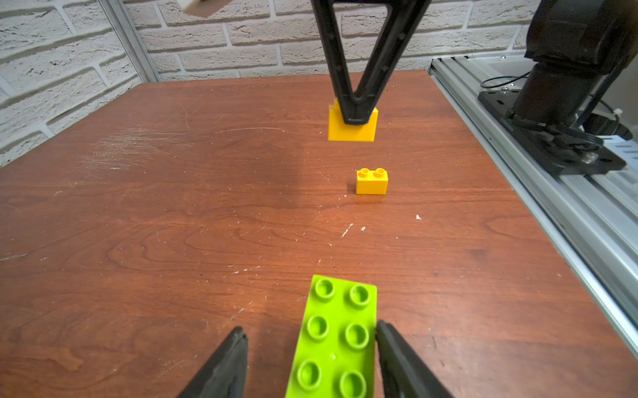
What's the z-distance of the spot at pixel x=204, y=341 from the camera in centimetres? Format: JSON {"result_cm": 16}
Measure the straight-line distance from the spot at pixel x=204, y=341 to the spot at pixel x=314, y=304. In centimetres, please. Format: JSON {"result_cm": 10}
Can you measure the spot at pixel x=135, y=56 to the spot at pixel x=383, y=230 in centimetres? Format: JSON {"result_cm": 73}
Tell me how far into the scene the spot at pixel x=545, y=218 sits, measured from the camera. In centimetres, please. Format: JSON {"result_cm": 22}
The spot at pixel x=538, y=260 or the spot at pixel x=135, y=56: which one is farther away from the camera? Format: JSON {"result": "spot at pixel x=135, y=56"}
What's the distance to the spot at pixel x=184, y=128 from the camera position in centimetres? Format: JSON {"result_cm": 38}
